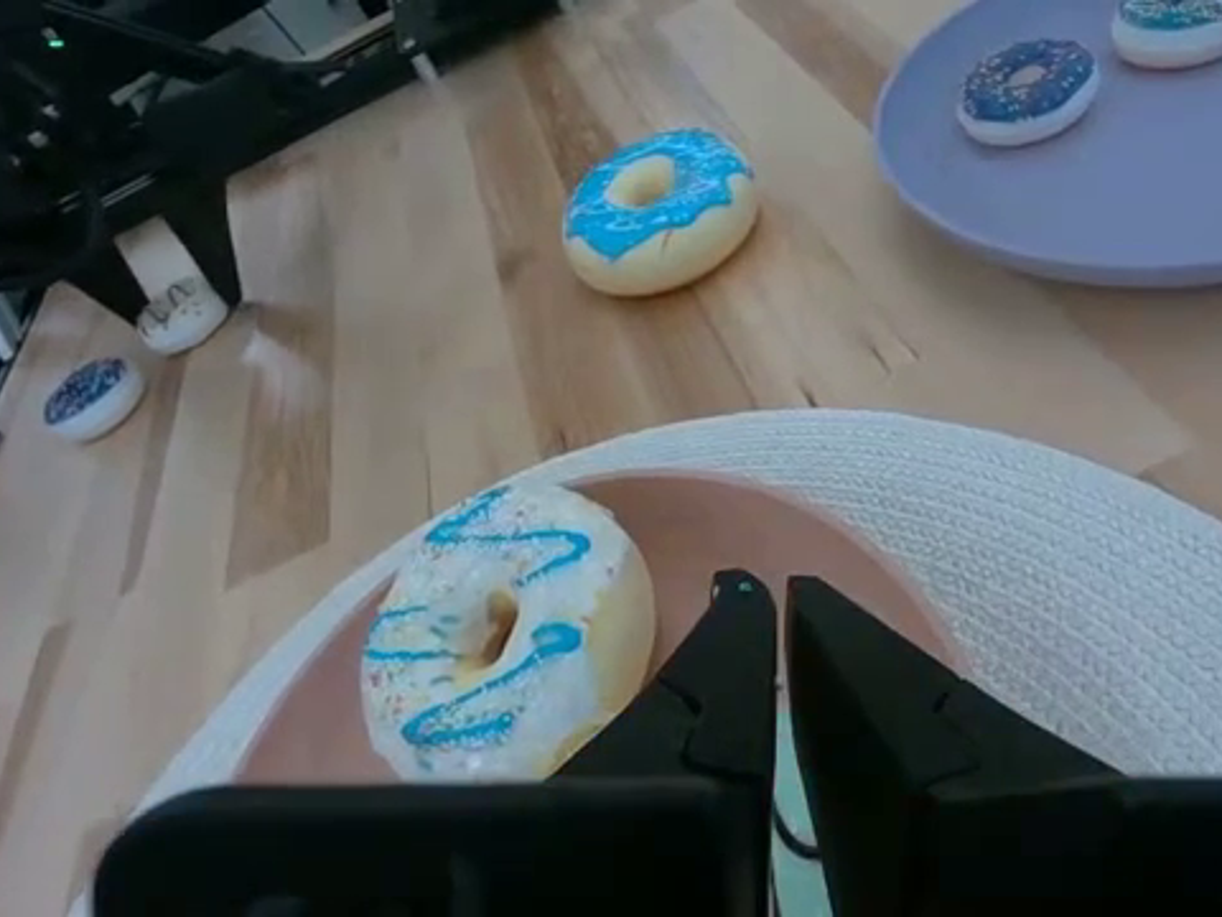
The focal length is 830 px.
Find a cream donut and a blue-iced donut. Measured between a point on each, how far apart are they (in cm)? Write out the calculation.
Cream donut: pixel (487, 615), depth ≈ 22.0 cm
Blue-iced donut: pixel (1032, 85), depth ≈ 30.8 cm
Difference in the image plane ≈ 25.8 cm
Depth difference = 30.8 - 22.0 = 8.8 cm
Total distance = √(difference in the image plane² + depth difference²) = √(25.8² + 8.8²) = 27.3 cm
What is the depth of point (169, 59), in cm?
55.7
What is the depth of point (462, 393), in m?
0.34
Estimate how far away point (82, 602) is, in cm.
34.2
